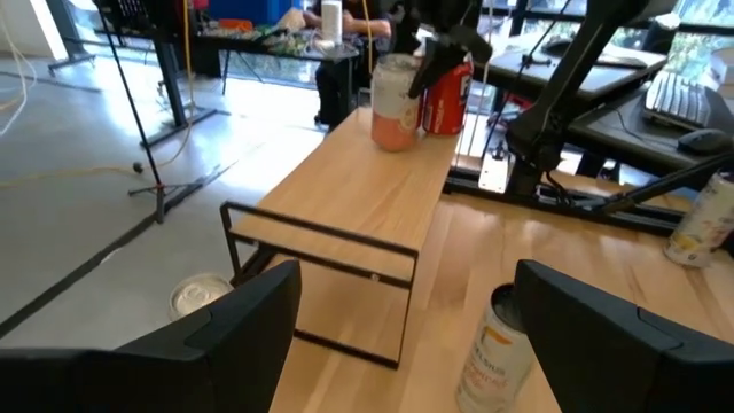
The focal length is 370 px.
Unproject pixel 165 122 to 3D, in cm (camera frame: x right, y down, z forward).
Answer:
(-160.8, -69.4, 289.6)

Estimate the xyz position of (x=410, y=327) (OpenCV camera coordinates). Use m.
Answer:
(0.051, 0.150, 0.477)

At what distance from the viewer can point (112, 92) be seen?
3.414 m

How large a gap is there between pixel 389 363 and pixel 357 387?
46mm

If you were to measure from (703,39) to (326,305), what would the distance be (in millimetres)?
3775

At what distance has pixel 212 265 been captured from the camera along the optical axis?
170.5cm

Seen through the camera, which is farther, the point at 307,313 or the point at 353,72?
the point at 353,72

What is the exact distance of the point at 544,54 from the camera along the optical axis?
1.098 meters

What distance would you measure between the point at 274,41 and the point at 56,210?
1.490m

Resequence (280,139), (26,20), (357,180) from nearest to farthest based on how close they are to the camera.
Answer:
1. (357,180)
2. (280,139)
3. (26,20)

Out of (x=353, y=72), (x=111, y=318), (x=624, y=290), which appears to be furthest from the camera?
(x=353, y=72)

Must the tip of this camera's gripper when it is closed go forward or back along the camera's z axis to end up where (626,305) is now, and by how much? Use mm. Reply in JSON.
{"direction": "back", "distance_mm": 35}

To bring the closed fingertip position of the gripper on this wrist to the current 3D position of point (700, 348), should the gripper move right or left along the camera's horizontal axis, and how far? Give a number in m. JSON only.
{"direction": "right", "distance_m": 0.042}

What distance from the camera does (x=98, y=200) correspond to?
2.076 m

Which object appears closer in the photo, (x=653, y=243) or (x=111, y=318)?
(x=653, y=243)

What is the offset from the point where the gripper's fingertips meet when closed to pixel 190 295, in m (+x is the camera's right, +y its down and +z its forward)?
(-0.178, 0.060, 0.236)

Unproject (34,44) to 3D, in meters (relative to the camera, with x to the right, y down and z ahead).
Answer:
(-3.413, -1.693, 3.744)

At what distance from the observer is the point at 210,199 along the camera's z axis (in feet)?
7.009

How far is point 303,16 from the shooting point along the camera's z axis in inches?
89.34

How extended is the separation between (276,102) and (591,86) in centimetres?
296.3

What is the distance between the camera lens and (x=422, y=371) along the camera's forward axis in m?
0.428

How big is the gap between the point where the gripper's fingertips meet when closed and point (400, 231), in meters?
0.292

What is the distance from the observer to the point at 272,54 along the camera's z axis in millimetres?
1990

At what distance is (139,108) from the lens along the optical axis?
310.0 cm

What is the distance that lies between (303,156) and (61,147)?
5.502 feet

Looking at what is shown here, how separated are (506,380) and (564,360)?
11.19 inches

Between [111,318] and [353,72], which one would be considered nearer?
[111,318]
